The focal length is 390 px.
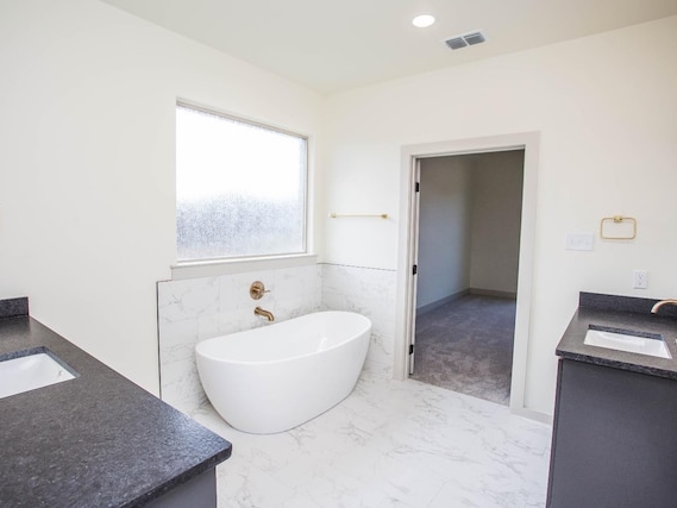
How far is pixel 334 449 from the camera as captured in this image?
243 cm

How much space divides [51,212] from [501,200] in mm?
6931

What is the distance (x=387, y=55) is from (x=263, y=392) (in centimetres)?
251

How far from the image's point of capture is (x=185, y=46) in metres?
2.64

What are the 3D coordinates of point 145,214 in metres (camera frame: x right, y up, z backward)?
(-1.25, 0.25, -2.50)

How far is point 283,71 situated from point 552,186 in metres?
2.25

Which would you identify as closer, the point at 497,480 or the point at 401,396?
the point at 497,480

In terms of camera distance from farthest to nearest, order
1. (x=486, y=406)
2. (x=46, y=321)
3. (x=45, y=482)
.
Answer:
(x=486, y=406), (x=46, y=321), (x=45, y=482)

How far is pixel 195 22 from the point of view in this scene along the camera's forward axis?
2.42m

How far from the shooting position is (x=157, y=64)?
8.21 feet

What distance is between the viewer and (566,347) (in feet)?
5.46

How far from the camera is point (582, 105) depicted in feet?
8.57

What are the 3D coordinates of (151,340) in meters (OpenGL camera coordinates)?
(-1.24, -0.58, -2.56)

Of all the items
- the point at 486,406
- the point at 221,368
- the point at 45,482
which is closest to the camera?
the point at 45,482

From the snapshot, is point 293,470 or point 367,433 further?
point 367,433

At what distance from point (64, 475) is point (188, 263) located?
2.13 m

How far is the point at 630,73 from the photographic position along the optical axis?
97.0 inches

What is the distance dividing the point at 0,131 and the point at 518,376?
3498 mm

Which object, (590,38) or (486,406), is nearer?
(590,38)

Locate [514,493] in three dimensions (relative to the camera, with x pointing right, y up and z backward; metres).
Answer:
(0.93, -1.26, -2.09)

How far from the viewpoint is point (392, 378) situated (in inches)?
139

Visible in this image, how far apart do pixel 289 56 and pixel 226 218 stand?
4.34 ft

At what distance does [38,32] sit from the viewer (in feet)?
6.48
